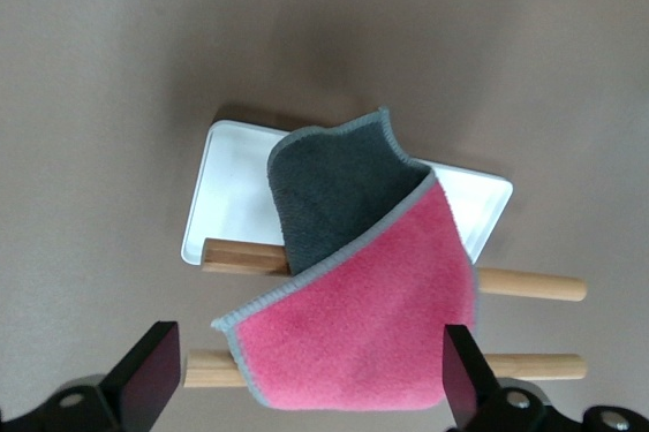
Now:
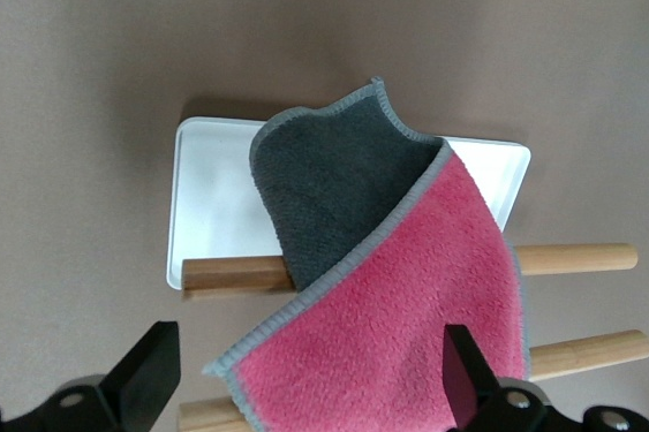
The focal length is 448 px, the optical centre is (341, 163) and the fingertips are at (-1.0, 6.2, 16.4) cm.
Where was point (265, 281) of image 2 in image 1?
[268, 264]
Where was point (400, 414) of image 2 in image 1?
[359, 384]
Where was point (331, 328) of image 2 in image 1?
[314, 308]
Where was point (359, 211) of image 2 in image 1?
[350, 219]
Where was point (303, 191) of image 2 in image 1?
[307, 197]
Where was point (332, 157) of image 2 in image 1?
[335, 171]
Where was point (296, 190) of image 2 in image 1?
[302, 195]
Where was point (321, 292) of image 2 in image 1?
[310, 278]
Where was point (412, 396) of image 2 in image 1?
[370, 372]
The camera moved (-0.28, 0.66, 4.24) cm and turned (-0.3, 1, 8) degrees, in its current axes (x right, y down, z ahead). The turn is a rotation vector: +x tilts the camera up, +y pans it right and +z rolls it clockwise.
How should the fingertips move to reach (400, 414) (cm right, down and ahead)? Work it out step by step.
Match in image 1: (359, 384)
Lens distortion: small
Corrected for the turn = (359, 384) rotated by (0.3, -1, -8) degrees = (381, 377)
Shift in y = 377 - 414 = -37 px
Pixels from centre = 377 - 163 = 214 px
Depth = (focal length * move down - pixels from centre * move ahead) / shift = (448 * 0.66 - 214 * 4.24) / (-37) = (295.68 - 907.36) / (-37) = -611.68 / (-37) = 16.5 cm
Right of the camera = (x - centre x) * depth / focal length = (400 - 341) * 16.5 / 448 = 2.2 cm
Down from the camera = (y - centre y) * depth / focal length = (414 - 163) * 16.5 / 448 = 9.2 cm
From the fingertips = (right, down, depth) - fingertips = (2.2, 9.2, 16.5) - (-1.0, 6.2, 16.4) = (3.2, 3.0, 0.1) cm
Is that point where the fingertips would close? no
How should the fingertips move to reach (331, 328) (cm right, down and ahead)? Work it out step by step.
Match in image 1: (314, 308)
Lens distortion: small
Corrected for the turn = (314, 308) rotated by (0.3, -1, -8) degrees = (326, 308)
Shift in y = 308 - 328 = -20 px
Pixels from centre = 308 - 163 = 145 px
Depth = (focal length * move down - pixels from centre * move ahead) / shift = (448 * 0.66 - 145 * 4.24) / (-20) = (295.68 - 614.8) / (-20) = -319.12 / (-20) = 16.0 cm
Right of the camera = (x - centre x) * depth / focal length = (331 - 341) * 16.0 / 448 = -0.4 cm
Down from the camera = (y - centre y) * depth / focal length = (328 - 163) * 16.0 / 448 = 5.9 cm
From the fingertips = (right, down, depth) - fingertips = (-0.4, 5.9, 16.0) - (-1.0, 6.2, 16.4) = (0.6, -0.3, -0.4) cm
Is that point where the fingertips would close? yes
